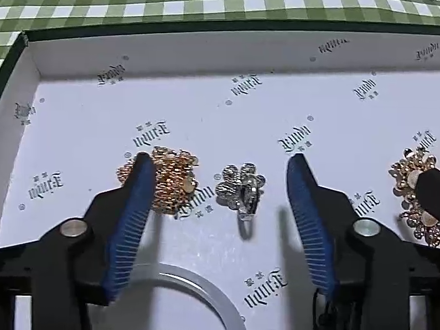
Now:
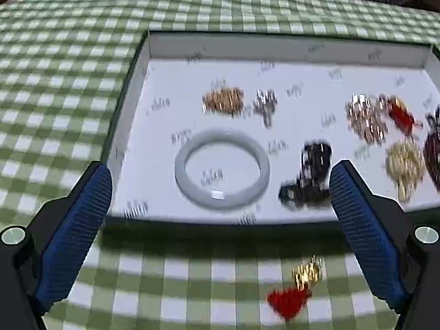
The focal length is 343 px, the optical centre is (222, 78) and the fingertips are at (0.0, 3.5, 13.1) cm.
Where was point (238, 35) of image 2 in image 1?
[192, 28]
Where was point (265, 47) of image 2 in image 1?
[242, 49]
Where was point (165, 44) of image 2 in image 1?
[62, 54]
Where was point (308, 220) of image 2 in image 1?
out of view
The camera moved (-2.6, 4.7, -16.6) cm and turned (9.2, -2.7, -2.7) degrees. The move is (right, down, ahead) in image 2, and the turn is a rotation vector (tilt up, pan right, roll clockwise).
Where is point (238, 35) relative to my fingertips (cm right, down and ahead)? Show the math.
In image 1: (192, 28)
Lens distortion: small
With the camera's turn undone = (192, 28) rotated by (-9.2, 2.7, 2.7) degrees = (210, 83)
Shift in y = 83 - 35 = 48 px
Pixels from centre = 83 - 78 = 5 px
Depth = (focal length · move down - pixels from centre · move ahead) / shift = (343 · 4.7 - 5 · (-16.6)) / 48 = (1612.1 - (-83)) / 48 = 1695.1 / 48 = 35.3 cm
Right of the camera = (x - centre x) · depth / focal length = (238 - 222) · 35.3 / 343 = 1.6 cm
Down from the camera = (y - centre y) · depth / focal length = (35 - 78) · 35.3 / 343 = -4.4 cm
From the fingertips = (right, down, depth) - fingertips = (1.6, -4.4, 35.3) - (0.0, 3.5, 13.1) = (1.6, -7.9, 22.2) cm
Between the fingers? no
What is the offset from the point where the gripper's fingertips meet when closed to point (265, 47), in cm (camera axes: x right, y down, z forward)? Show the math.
In image 1: (242, 49)
Lens distortion: small
With the camera's turn undone = (242, 49) rotated by (-9.2, 2.7, 2.7) degrees = (258, 106)
Shift in y = 106 - 47 = 59 px
Pixels from centre = 106 - 78 = 28 px
Depth = (focal length · move down - pixels from centre · move ahead) / shift = (343 · 4.7 - 28 · (-16.6)) / 59 = (1612.1 - (-464.8)) / 59 = 2076.9 / 59 = 35.2 cm
Right of the camera = (x - centre x) · depth / focal length = (265 - 222) · 35.2 / 343 = 4.4 cm
Down from the camera = (y - centre y) · depth / focal length = (47 - 78) · 35.2 / 343 = -3.2 cm
From the fingertips = (right, down, depth) - fingertips = (4.4, -3.2, 35.2) - (0.0, 3.5, 13.1) = (4.4, -6.7, 22.1) cm
Between the fingers? no
